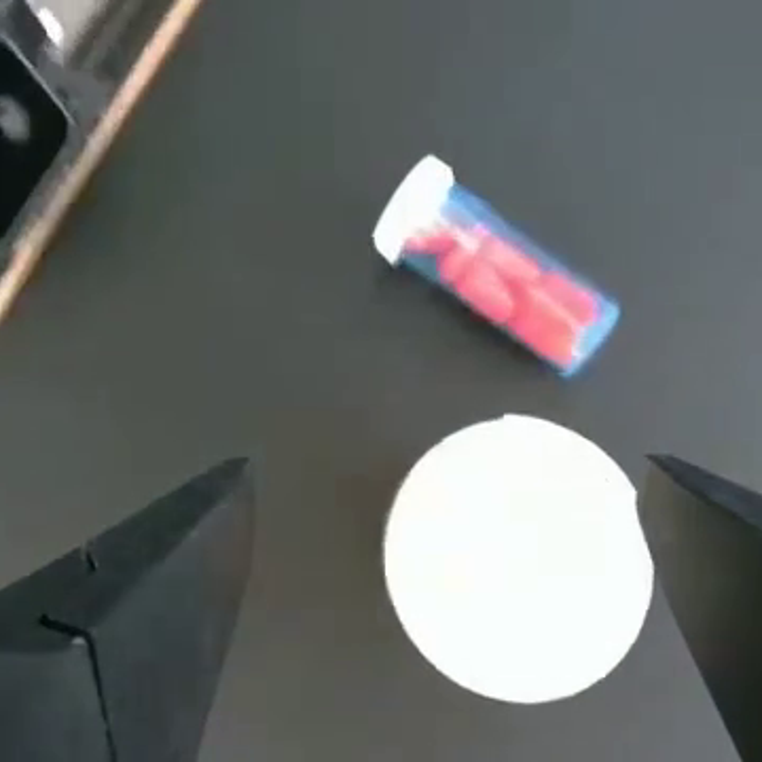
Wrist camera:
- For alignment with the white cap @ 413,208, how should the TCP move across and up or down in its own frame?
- Move the gripper 0.007 metres left and 0.033 metres up.
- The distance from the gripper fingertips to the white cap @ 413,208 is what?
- The gap is 0.093 metres.
